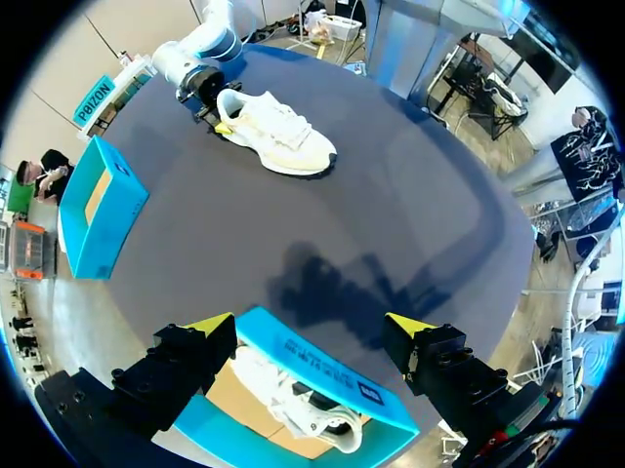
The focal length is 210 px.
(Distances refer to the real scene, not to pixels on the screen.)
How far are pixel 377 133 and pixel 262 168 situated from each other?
0.912 ft

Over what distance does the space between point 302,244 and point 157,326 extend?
16.02 inches

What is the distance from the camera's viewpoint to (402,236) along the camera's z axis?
0.39 m

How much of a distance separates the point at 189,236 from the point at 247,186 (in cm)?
16.8

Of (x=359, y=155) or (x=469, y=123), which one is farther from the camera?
(x=469, y=123)

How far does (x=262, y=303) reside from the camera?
372 millimetres

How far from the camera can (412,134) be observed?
1.382ft

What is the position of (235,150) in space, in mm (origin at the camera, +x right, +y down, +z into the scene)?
(-172, -204, 423)

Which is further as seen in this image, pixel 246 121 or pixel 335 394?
pixel 246 121

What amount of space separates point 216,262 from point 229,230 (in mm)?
71

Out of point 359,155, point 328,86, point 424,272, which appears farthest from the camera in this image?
point 328,86

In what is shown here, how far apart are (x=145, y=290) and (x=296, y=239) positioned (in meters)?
0.40

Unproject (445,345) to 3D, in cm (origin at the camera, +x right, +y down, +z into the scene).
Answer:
(5.6, 4.4, 6.4)

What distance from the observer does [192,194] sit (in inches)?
16.13

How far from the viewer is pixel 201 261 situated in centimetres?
38.6

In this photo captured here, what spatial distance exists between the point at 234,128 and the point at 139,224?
1.164 feet

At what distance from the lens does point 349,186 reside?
40.3 cm

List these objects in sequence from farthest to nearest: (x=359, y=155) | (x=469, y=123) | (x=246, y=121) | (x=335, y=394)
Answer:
(x=469, y=123)
(x=359, y=155)
(x=246, y=121)
(x=335, y=394)

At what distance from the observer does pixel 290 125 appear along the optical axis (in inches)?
12.84

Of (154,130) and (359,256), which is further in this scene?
(154,130)

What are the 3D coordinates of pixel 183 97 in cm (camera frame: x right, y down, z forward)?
(-30.7, -34.2, 33.6)

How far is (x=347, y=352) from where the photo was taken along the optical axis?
35.3 cm

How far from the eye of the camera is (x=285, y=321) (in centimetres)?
36.6
